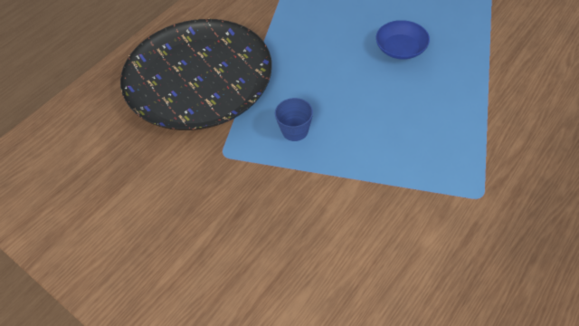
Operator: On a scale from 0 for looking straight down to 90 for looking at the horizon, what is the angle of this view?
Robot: 35 deg
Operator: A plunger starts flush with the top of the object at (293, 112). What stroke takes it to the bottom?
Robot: 37 mm
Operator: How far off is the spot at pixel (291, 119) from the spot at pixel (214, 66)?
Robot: 180 mm
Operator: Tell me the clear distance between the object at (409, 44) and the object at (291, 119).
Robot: 179 mm
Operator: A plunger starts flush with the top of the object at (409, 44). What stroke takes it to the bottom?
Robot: 19 mm
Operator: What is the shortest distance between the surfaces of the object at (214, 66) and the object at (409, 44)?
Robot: 179 mm
